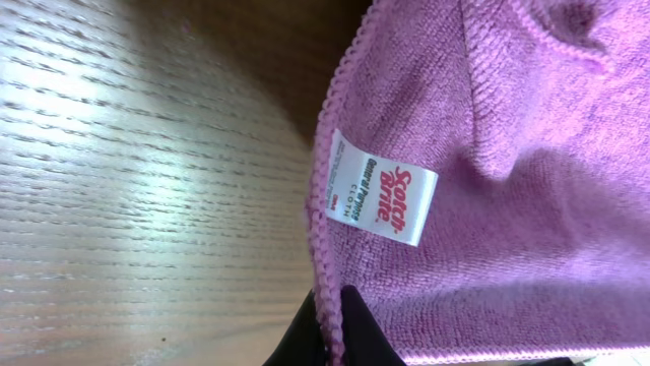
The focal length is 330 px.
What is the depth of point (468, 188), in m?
0.141
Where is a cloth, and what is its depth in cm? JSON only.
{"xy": [489, 92], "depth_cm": 11.9}
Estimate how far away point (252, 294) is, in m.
0.155
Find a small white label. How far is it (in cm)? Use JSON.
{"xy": [380, 188], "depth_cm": 10.6}
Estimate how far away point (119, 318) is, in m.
0.135
